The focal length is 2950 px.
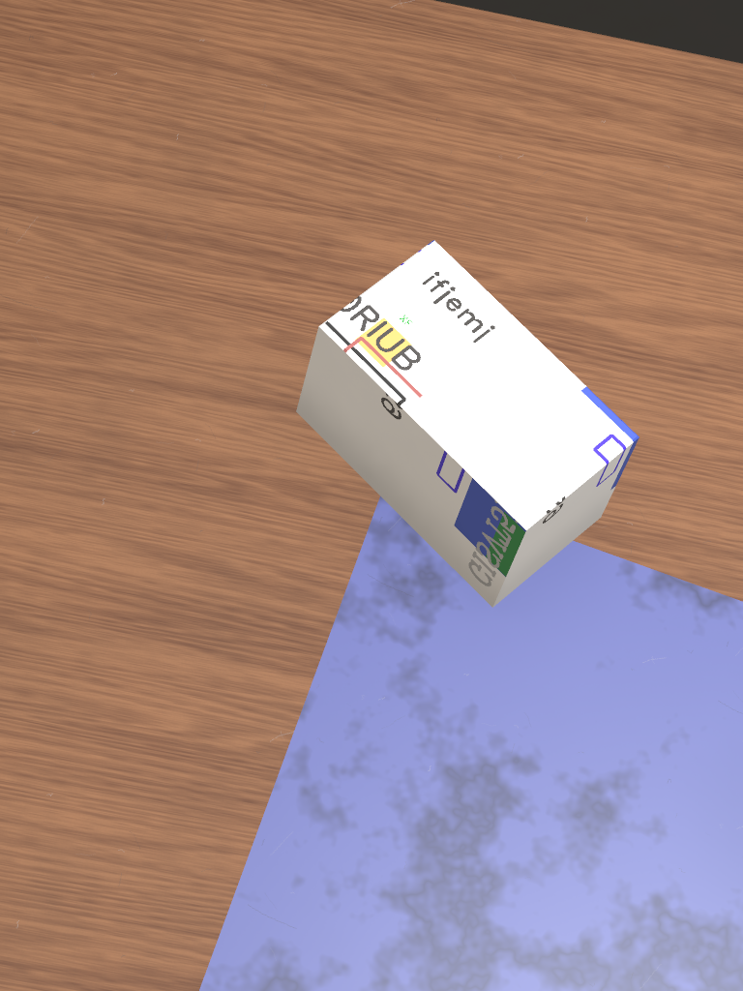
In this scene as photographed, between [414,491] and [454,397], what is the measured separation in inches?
2.02

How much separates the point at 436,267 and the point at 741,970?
314 mm

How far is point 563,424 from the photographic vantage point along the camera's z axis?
3.953 feet

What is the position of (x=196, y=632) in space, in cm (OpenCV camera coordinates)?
(-7.2, 5.7, 121.8)

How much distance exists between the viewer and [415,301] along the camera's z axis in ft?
4.007

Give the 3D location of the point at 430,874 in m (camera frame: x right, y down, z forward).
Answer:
(0.024, 0.152, 1.184)

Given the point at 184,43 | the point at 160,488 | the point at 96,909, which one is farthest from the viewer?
the point at 184,43

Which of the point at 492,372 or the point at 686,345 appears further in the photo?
the point at 686,345

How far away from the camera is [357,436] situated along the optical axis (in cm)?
124.3

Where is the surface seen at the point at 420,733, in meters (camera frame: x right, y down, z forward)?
(0.020, 0.098, 1.212)

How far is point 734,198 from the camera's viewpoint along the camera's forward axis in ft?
4.469

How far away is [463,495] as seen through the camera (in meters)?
1.202

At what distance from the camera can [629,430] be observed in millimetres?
1208

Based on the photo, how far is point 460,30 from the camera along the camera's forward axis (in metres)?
1.383

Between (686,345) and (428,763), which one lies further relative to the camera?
(686,345)

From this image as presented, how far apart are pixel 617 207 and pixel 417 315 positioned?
0.172 m

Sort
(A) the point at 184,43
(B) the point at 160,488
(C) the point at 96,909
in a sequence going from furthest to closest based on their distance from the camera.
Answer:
(A) the point at 184,43 → (B) the point at 160,488 → (C) the point at 96,909

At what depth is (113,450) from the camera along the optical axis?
49.28 inches

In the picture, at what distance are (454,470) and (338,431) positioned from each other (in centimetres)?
7.7

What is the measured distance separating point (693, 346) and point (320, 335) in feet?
0.647

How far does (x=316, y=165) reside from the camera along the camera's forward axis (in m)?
1.335

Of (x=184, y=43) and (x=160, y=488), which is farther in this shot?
(x=184, y=43)

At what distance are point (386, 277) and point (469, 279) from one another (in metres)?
0.035
